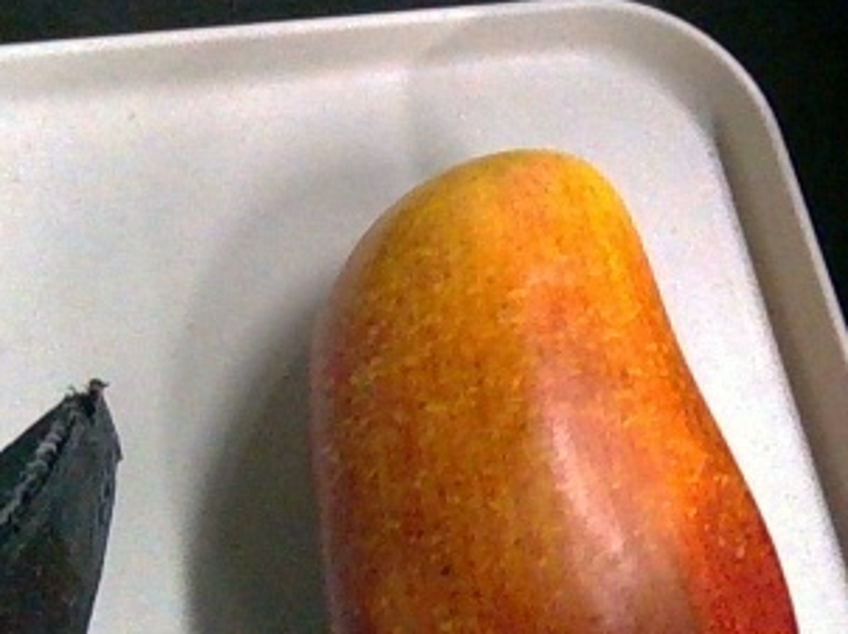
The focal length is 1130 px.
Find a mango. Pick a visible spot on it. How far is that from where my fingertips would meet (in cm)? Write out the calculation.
Where the fingertips would meet: at (571, 418), depth ≈ 10.0 cm
Mango: at (540, 492), depth ≈ 12.8 cm
Ahead = object depth − fingertip depth = 12.8 − 10.0 = 2.8 cm
Right of the fingertips ≈ -0.1 cm
Down from the fingertips ≈ 1.5 cm
Distance = √(ahead² + right² + down²) = √(2.8² + (-0.1)² + 1.5²) = 3.2 cm
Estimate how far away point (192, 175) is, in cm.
20.6
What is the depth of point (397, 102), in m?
0.217
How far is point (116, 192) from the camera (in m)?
0.202
